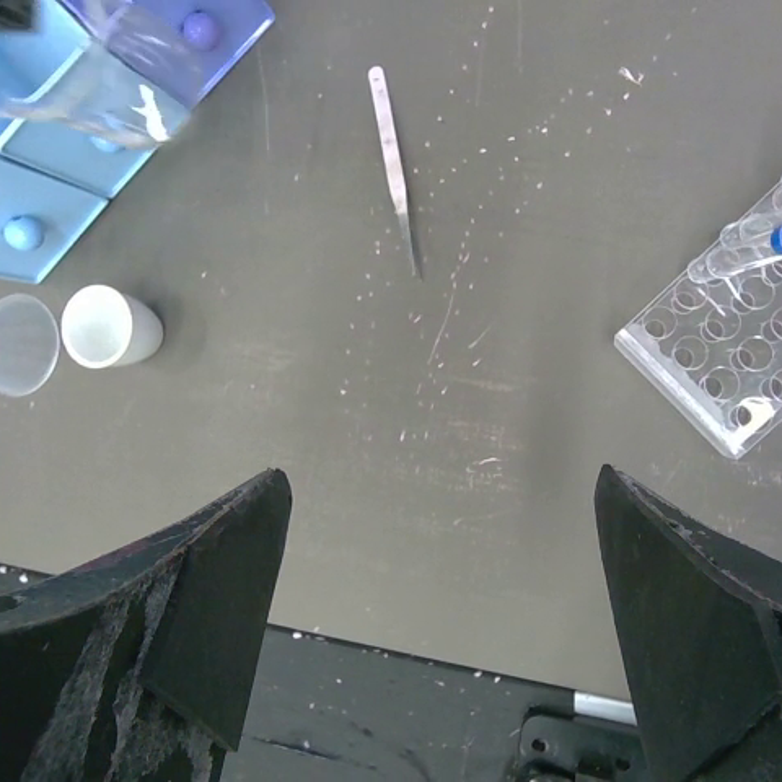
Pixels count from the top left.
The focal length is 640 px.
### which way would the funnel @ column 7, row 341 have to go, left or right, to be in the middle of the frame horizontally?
Right

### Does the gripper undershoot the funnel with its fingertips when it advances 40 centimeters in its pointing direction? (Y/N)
N

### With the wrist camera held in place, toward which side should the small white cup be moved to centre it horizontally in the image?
Right

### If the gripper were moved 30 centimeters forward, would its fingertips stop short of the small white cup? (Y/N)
N

